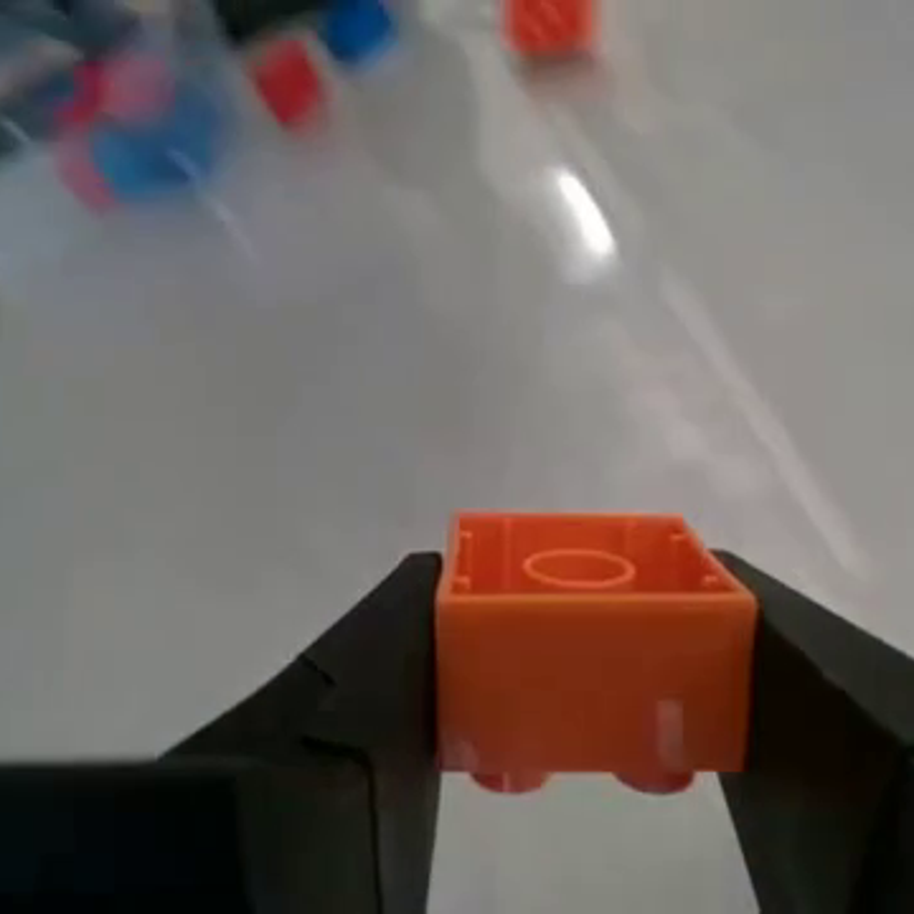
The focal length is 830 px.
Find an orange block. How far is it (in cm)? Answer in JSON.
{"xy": [595, 646], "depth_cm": 8.4}
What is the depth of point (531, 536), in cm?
11.4
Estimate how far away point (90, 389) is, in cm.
39.3
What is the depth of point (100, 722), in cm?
28.6
